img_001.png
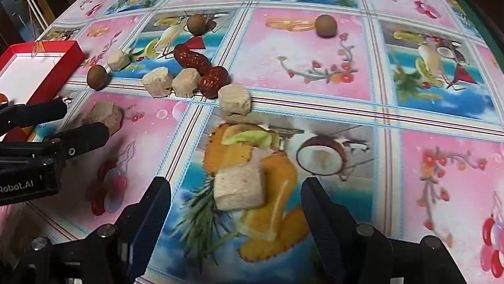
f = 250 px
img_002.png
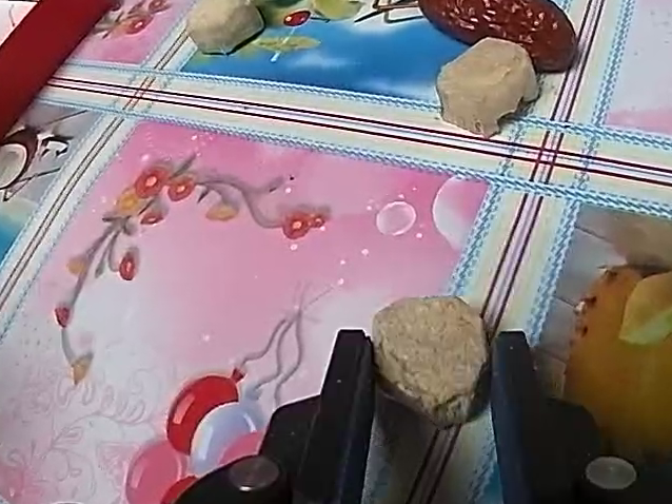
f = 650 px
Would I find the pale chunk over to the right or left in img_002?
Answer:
right
